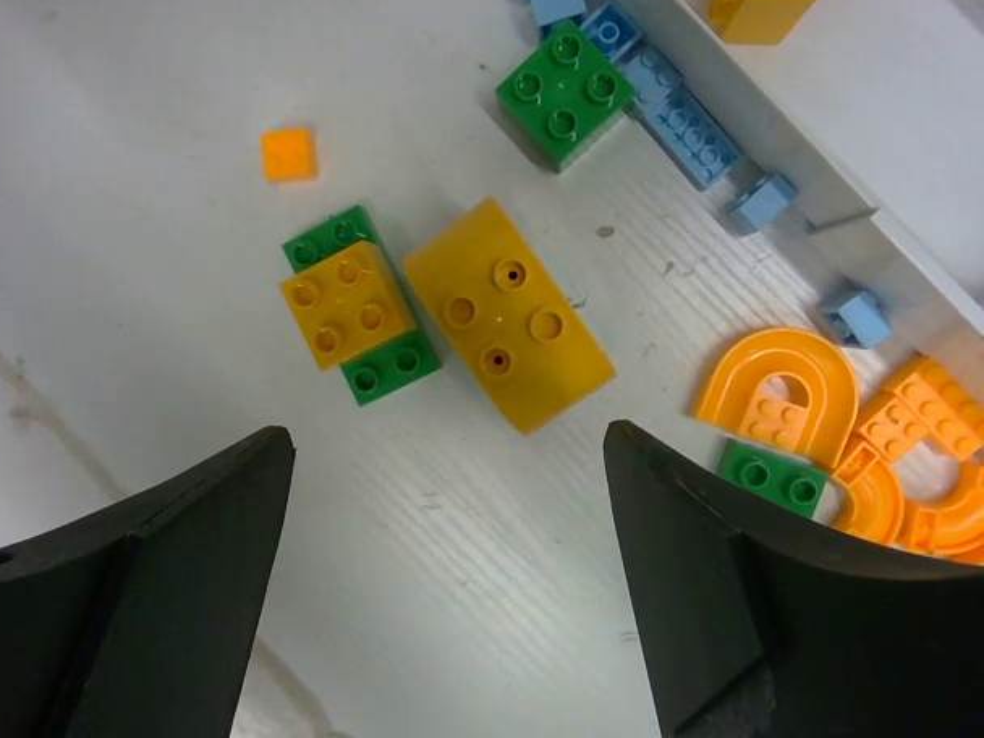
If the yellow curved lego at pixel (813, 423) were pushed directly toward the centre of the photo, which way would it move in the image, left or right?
left
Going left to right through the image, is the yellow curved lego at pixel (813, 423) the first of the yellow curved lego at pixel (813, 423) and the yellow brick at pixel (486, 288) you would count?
no
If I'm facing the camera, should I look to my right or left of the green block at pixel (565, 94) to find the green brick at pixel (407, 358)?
right
